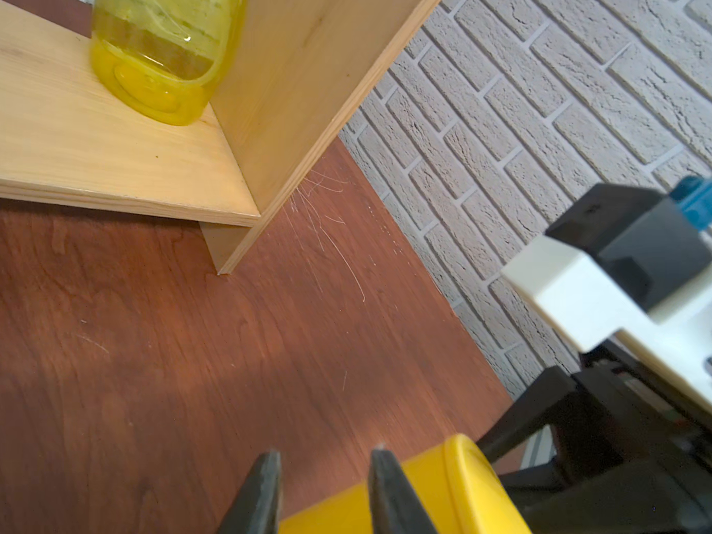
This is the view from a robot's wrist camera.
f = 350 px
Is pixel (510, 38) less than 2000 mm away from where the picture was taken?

Yes

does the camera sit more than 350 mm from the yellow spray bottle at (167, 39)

No

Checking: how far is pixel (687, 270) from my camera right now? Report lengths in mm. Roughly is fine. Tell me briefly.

Somewhere near 106 mm.

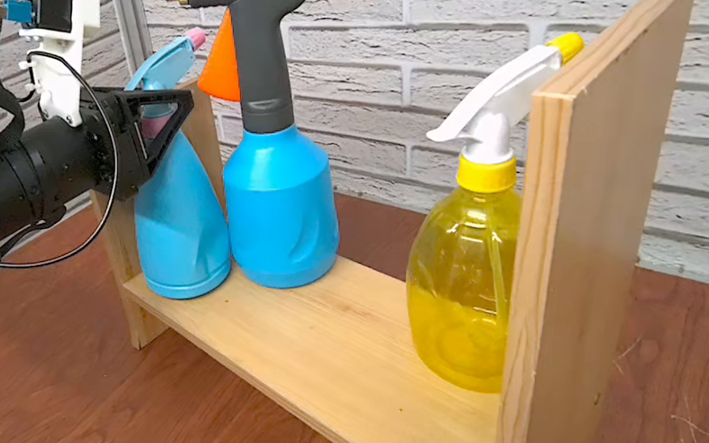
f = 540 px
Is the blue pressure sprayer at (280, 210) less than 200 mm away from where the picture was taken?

No

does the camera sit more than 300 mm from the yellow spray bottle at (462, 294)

Yes

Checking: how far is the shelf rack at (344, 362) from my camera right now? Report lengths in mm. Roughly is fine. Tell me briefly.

Somewhere near 416 mm.

